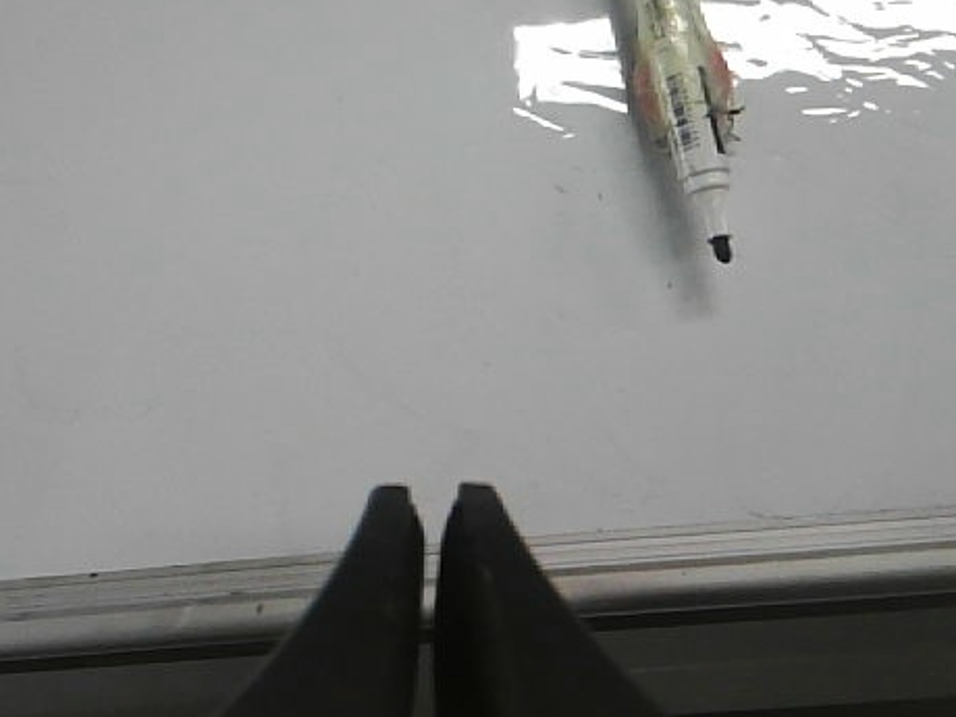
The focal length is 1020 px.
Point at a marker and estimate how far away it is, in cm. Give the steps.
Location: (682, 92)
Opposite edges: (634, 68), (714, 39)
Apparent size = √((714 - 634)² + (68 - 39)²) = 85 px
Real size ≈ 2.5 cm
Distance from the camera = focal length · real size / apparent size = 1020 · 2.5 / 85 = 30.0 cm
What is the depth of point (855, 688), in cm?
29.6
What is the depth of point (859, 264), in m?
0.304
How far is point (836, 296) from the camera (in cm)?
30.1
